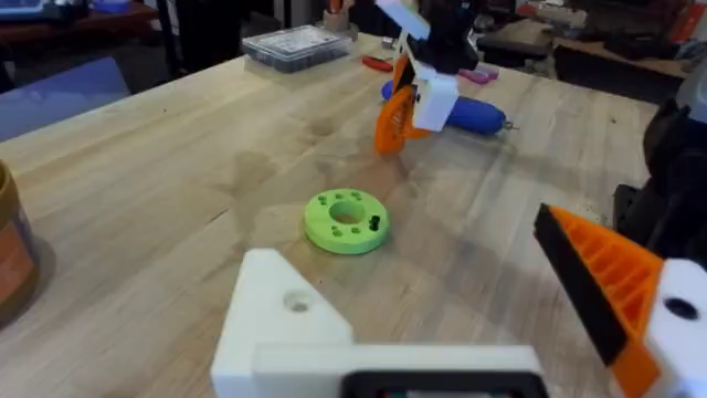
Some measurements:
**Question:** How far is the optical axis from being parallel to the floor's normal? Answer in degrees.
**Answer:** 53°

